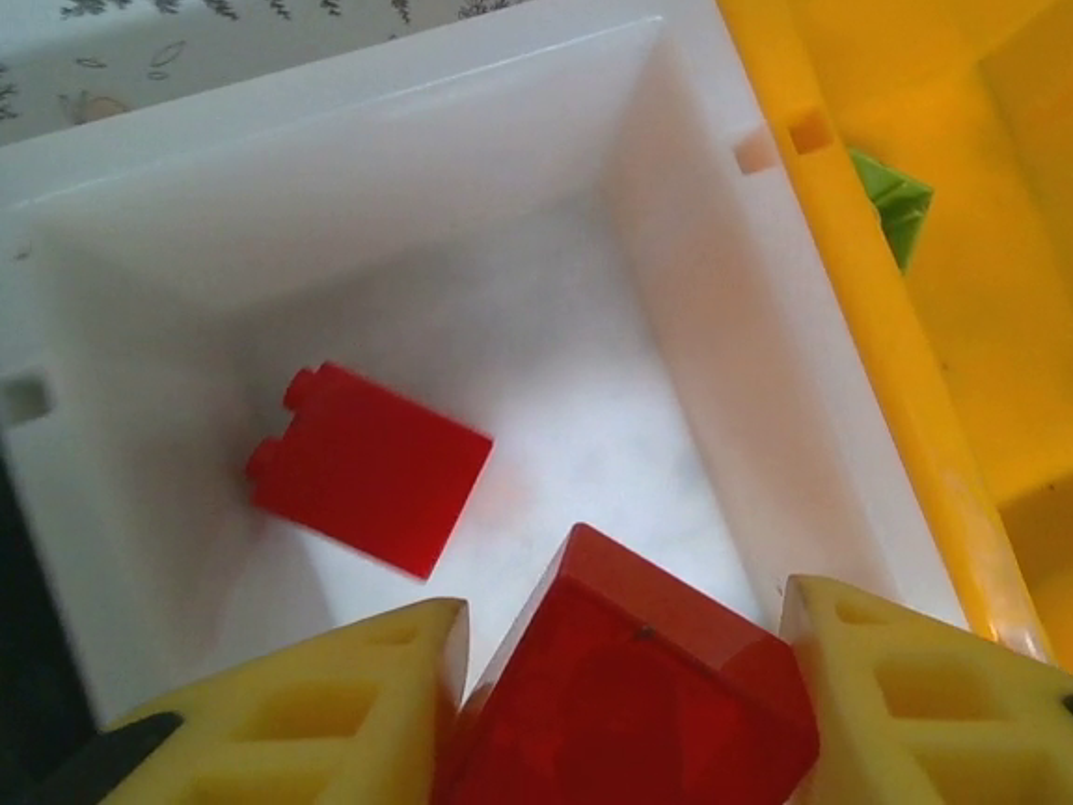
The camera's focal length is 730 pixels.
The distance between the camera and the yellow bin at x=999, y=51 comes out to 198 mm.
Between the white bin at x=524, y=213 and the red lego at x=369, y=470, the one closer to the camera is the red lego.
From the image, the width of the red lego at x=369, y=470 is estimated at 38 mm.
